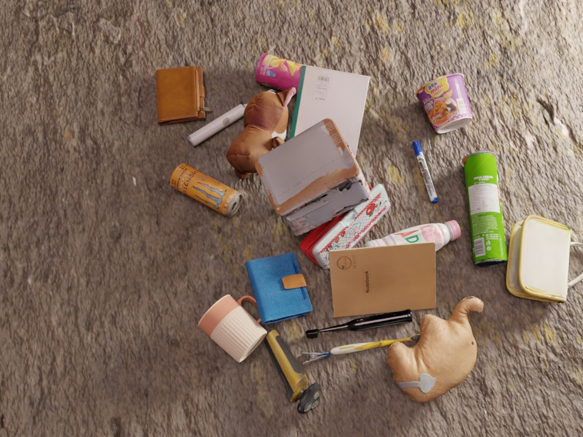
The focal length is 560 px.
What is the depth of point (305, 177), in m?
1.004
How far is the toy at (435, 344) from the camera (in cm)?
106.3
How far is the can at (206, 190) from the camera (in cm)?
116.7
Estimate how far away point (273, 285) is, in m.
1.080
